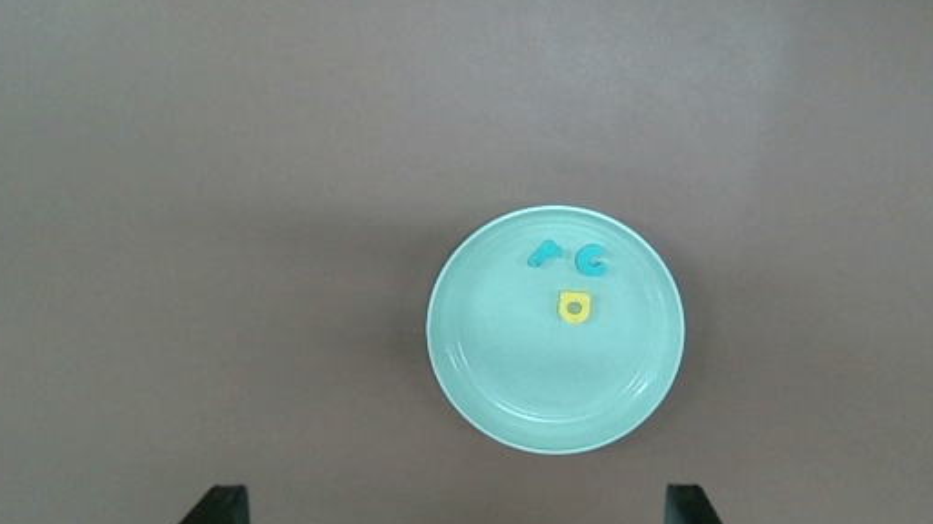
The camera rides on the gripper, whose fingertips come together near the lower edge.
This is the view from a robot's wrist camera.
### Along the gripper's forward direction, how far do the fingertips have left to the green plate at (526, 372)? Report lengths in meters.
0.400 meters

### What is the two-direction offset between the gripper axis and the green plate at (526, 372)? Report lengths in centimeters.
right by 2.8 centimeters and down by 8.5 centimeters

